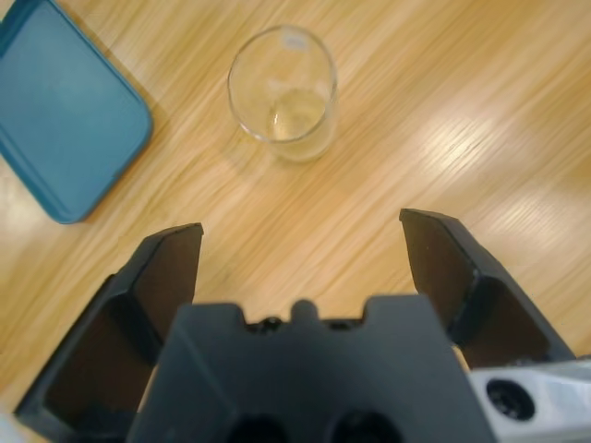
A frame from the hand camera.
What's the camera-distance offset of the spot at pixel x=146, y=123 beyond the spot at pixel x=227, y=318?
0.220m
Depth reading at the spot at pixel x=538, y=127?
0.225m
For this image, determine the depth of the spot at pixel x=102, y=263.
0.308m
